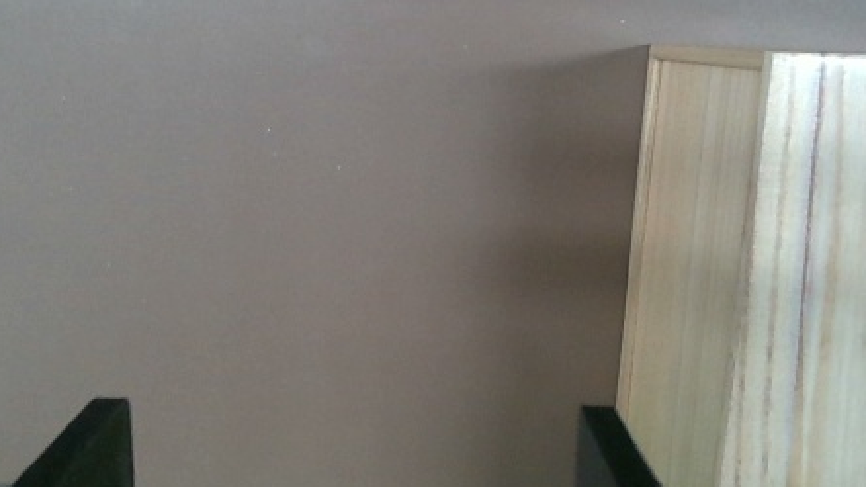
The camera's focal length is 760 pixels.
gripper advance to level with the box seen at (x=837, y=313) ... 26.3 centimeters
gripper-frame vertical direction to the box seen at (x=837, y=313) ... down
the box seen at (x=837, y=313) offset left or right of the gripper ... 25.8 centimeters to the right
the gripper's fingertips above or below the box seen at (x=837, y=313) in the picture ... below
